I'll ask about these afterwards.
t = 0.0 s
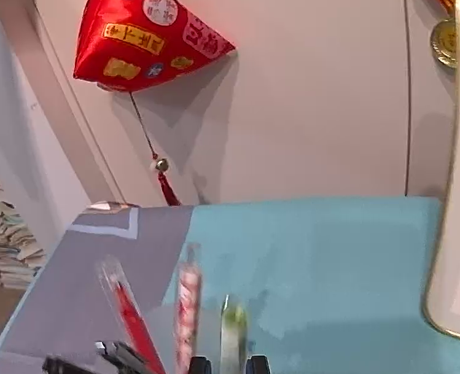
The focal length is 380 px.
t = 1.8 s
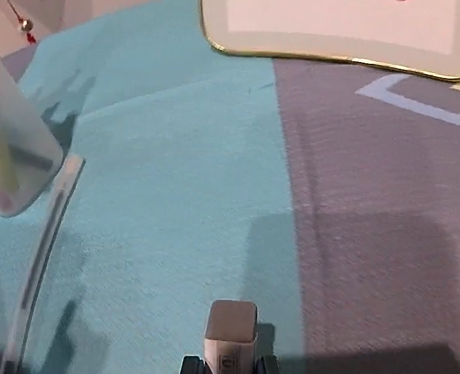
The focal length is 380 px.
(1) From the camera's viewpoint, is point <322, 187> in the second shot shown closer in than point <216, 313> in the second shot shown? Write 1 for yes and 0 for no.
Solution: 0
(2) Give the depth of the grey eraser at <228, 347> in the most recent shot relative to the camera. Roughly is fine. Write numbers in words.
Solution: eleven centimetres
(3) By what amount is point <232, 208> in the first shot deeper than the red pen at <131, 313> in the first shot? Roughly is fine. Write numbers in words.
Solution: twenty-two centimetres
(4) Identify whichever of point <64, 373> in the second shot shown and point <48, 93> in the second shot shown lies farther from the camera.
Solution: point <48, 93> in the second shot shown
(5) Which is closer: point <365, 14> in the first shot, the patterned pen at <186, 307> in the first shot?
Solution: the patterned pen at <186, 307> in the first shot
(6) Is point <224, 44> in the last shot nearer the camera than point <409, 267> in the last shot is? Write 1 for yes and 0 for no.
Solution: 0
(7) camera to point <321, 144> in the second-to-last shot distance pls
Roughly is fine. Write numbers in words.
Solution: fifty-six centimetres
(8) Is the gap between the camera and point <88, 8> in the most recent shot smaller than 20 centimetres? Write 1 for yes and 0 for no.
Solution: 0
